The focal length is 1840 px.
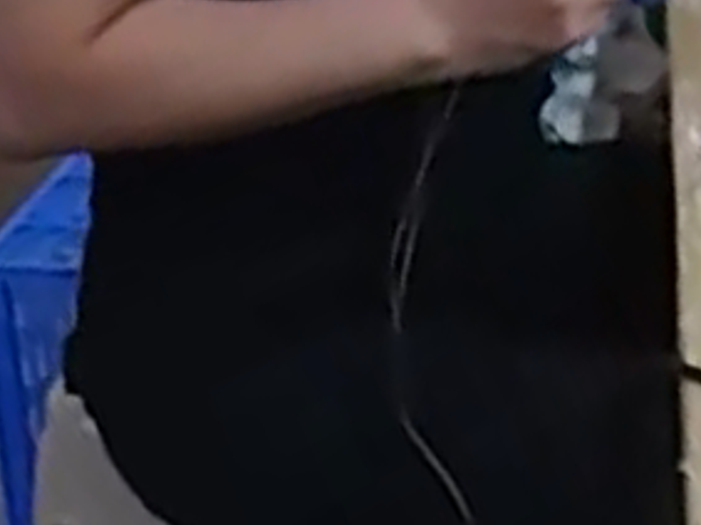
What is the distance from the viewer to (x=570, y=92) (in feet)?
5.208

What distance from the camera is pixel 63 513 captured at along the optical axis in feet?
4.187

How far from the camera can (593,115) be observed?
160.5cm

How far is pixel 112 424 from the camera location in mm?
1072

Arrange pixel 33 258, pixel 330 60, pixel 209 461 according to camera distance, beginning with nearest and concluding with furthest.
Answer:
pixel 330 60 < pixel 209 461 < pixel 33 258

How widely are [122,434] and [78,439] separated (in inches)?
7.47

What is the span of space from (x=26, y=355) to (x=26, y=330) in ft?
0.119

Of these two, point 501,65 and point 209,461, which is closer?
point 501,65

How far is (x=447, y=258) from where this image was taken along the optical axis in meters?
1.079

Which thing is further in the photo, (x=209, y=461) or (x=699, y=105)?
(x=209, y=461)

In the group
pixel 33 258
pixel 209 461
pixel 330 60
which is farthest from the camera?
pixel 33 258

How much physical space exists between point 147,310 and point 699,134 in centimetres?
35.5

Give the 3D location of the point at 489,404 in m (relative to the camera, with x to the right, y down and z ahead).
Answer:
(0.082, 0.084, 1.091)

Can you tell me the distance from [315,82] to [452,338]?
22.0 centimetres

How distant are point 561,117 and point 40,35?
0.797 metres

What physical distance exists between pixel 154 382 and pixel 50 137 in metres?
0.188

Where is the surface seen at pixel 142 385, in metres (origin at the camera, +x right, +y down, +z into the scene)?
(-0.120, 0.071, 1.056)

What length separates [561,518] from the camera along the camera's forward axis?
1048mm

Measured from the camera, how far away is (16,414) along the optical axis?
1920 mm

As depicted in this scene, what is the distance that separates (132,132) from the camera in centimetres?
92.5

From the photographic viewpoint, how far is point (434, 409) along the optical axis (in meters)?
1.074

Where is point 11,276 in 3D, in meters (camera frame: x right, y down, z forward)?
(-0.326, 0.013, 1.758)
